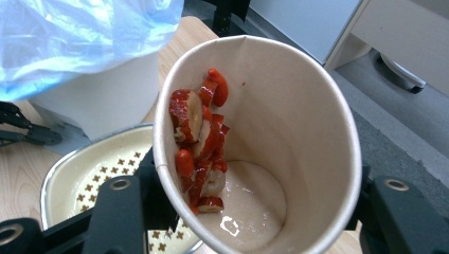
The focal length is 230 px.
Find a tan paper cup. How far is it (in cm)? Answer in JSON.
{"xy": [290, 193], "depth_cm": 13.6}
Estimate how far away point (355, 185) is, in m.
0.069
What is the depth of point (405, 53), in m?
1.162
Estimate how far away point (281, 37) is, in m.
1.704
